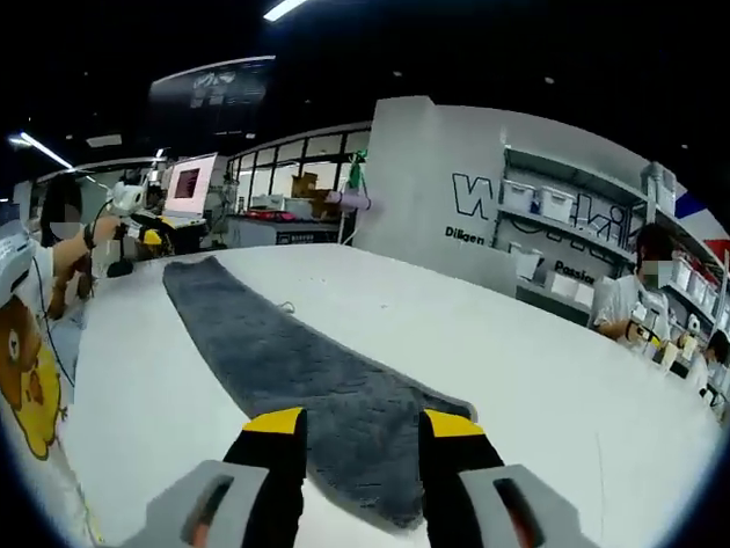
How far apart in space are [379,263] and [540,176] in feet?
7.057

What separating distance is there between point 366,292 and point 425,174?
7.796 ft

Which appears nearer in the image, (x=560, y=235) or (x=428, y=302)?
(x=428, y=302)

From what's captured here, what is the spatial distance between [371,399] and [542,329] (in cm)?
61.4

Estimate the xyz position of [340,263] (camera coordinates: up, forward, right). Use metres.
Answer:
(0.039, 0.914, -0.093)

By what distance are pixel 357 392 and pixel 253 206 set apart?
3106 millimetres

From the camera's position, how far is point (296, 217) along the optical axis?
8.889 feet

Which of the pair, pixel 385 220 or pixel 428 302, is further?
pixel 385 220

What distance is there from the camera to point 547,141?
180.2 cm

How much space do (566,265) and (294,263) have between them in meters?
2.517

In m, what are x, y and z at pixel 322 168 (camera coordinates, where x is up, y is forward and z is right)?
(1.963, 4.195, -0.772)

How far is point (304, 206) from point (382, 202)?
960 millimetres

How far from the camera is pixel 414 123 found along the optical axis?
249.9cm

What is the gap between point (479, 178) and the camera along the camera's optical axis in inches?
91.83

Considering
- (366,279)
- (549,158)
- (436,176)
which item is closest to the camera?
(366,279)

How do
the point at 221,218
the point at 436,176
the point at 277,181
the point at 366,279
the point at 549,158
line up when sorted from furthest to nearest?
1. the point at 277,181
2. the point at 221,218
3. the point at 436,176
4. the point at 549,158
5. the point at 366,279

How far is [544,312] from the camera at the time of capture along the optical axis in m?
0.759

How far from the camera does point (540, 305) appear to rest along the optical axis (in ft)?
6.569

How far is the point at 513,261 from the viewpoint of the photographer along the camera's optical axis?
54.80 inches

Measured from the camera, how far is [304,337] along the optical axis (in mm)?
353

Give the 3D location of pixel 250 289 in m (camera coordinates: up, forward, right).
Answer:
(-0.030, 0.509, -0.257)

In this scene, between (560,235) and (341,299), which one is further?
(560,235)

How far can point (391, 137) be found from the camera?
8.754ft
